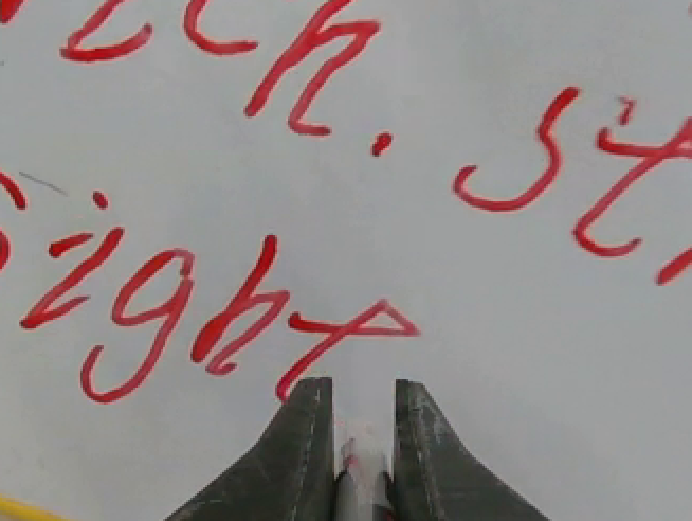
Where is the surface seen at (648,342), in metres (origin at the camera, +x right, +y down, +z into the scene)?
(0.073, 0.020, 0.196)

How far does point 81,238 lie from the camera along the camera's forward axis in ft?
0.636

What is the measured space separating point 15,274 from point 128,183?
0.128ft

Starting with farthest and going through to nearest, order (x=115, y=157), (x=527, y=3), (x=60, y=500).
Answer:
(x=60, y=500) → (x=115, y=157) → (x=527, y=3)

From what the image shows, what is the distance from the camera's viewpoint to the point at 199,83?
0.175 meters

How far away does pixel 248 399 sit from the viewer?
0.212 meters

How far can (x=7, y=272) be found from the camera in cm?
20.0

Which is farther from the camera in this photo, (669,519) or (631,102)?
(669,519)

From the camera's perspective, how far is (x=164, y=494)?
0.749 ft

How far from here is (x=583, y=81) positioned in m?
0.168

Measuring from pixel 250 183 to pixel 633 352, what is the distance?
0.099m

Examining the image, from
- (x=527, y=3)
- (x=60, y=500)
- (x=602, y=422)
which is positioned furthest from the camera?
(x=60, y=500)

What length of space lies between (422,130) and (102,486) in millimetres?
133

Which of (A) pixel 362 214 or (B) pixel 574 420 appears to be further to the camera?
(B) pixel 574 420

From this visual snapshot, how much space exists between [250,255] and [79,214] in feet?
0.130

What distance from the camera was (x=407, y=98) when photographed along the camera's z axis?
17.3cm

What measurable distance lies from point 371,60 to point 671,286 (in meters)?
0.086

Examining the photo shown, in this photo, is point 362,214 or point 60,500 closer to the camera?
point 362,214

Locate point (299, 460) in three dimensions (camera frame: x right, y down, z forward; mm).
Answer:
(-6, 25, 105)

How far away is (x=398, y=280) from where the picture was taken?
0.634 ft

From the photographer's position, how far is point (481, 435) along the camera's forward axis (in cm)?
21.3

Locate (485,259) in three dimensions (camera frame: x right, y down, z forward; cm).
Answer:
(3.2, 0.0, 18.9)
